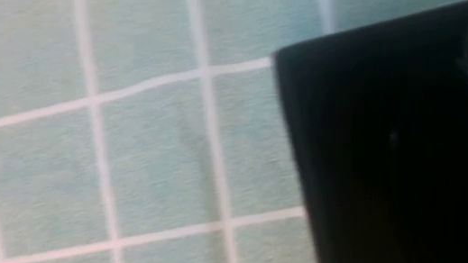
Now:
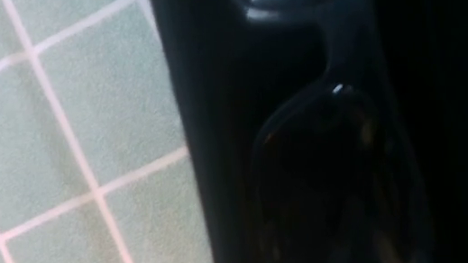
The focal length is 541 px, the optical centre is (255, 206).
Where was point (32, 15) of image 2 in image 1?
[240, 188]
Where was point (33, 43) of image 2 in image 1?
[234, 215]
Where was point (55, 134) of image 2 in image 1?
out of view
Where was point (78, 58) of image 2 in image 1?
[276, 241]
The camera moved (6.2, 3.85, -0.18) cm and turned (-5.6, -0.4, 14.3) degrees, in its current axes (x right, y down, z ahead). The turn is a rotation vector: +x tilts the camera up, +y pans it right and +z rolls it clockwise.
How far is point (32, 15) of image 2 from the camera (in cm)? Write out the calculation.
Match in image 1: (240, 188)
Lens distortion: small
With the camera's turn undone = (240, 188) rotated by (5.6, 0.4, -14.3) degrees = (233, 139)
Disparity in x = 233 - 32 = 201 px
Pixels from centre = 233 - 255 = -22 px
Depth = (focal length × move right - pixels from centre × move ahead) / disparity = (541 × 6.2 - (-22) × (-0.18)) / 201 = (3354.2 - 3.96) / 201 = 3350.24 / 201 = 16.7 cm
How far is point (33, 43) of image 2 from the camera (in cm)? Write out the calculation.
Match in image 1: (234, 215)
Lens distortion: small
With the camera's turn undone = (234, 215) rotated by (5.6, 0.4, -14.3) degrees = (234, 167)
Disparity in x = 234 - 33 = 201 px
Pixels from centre = 234 - 255 = -21 px
Depth = (focal length × move right - pixels from centre × move ahead) / disparity = (541 × 6.2 - (-21) × (-0.18)) / 201 = (3354.2 - 3.78) / 201 = 3350.42 / 201 = 16.7 cm
